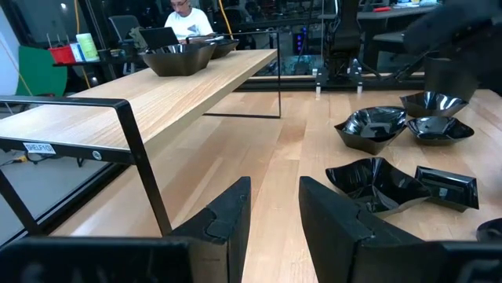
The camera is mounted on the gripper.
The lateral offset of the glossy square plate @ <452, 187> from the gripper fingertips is 9.1 in right.
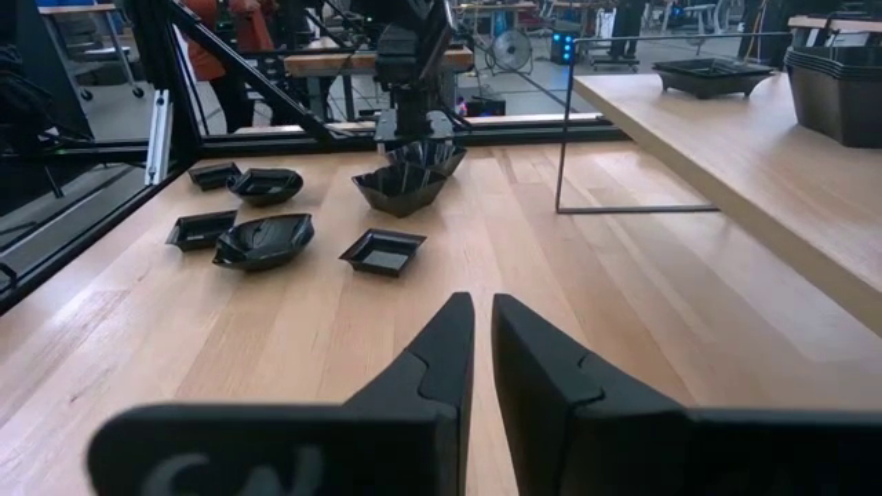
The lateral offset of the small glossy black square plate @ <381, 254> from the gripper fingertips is 2.7 in left.
